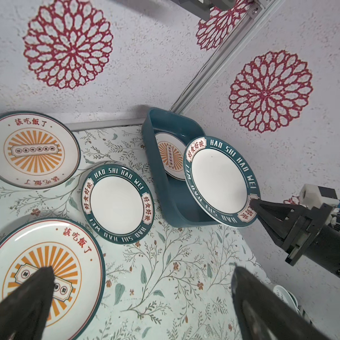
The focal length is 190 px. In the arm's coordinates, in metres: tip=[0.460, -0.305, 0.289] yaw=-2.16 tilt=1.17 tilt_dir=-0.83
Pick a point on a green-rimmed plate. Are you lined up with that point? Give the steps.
Green-rimmed plate: pixel (218, 179)
Going straight down, the gripper lands at: (49, 308)
Error right in the picture: about 0.246 m
Error up in the picture: about 0.199 m
Picture right, in the arm's axes = (cos(yaw), sin(yaw)) = (cos(-2.16), sin(-2.16)) = (-0.556, -0.831)
Picture up, in the arm's axes = (-sin(yaw), cos(yaw)) = (0.831, -0.556)
Move = error right * picture right + error up * picture up = 0.246 * (-0.556, -0.831) + 0.199 * (0.831, -0.556) = (0.029, -0.315) m
Target = tip + move = (0.460, -0.305) + (0.029, -0.315) = (0.489, -0.620) m
Distance to move = sqrt(0.029^2 + (-0.315)^2) = 0.316 m
Lined up (within 0.02 m)? 0.316 >= 0.02, so no
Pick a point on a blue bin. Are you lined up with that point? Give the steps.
Blue bin: pixel (168, 194)
Going straight down, the gripper lands at: (49, 308)
Error right in the picture: about 0.201 m
Error up in the picture: about 0.209 m
Picture right, in the arm's axes = (cos(yaw), sin(yaw)) = (cos(-2.16), sin(-2.16)) = (-0.556, -0.831)
Picture up, in the arm's axes = (-sin(yaw), cos(yaw)) = (0.831, -0.556)
Move = error right * picture right + error up * picture up = 0.201 * (-0.556, -0.831) + 0.209 * (0.831, -0.556) = (0.062, -0.283) m
Target = tip + move = (0.460, -0.305) + (0.062, -0.283) = (0.522, -0.588) m
Distance to move = sqrt(0.062^2 + (-0.283)^2) = 0.290 m
Lined up (within 0.02 m)? 0.290 >= 0.02, so no
